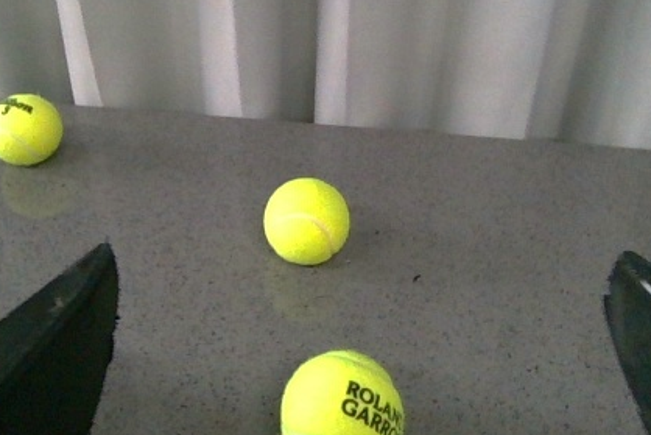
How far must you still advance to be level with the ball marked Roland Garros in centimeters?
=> approx. 12 cm
